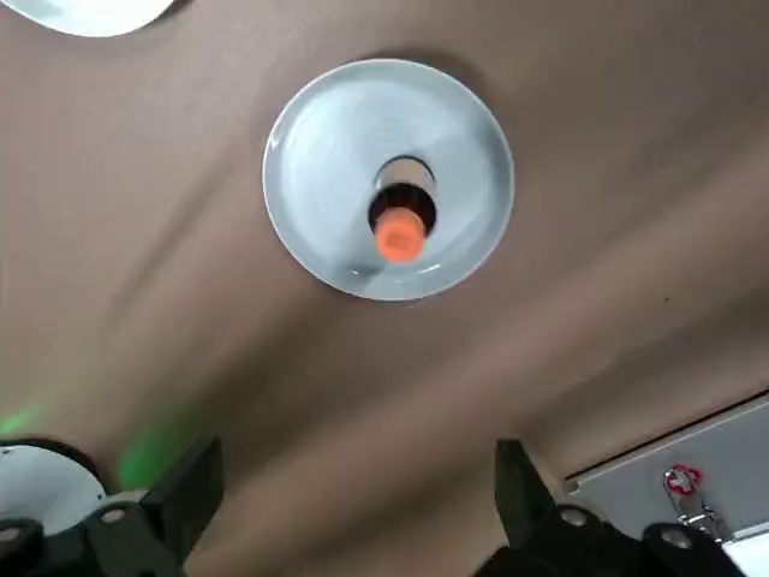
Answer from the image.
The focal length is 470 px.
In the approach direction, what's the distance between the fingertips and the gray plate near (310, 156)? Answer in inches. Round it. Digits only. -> 8
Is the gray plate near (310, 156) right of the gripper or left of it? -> left
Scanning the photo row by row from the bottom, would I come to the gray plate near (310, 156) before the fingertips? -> no
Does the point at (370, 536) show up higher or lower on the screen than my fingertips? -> lower
